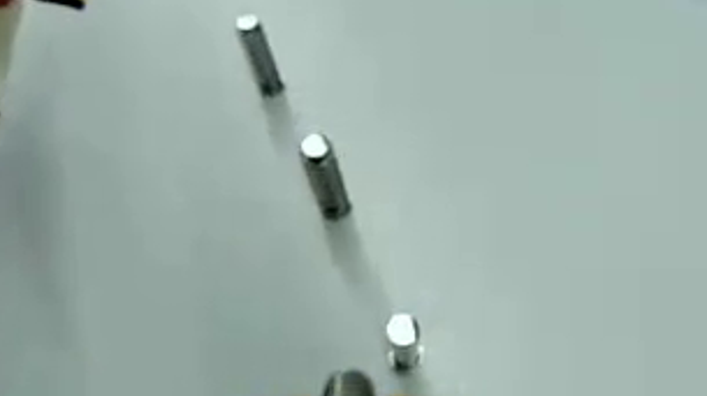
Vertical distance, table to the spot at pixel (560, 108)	0 centimeters
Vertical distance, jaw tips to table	9 centimeters
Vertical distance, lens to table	22 centimeters
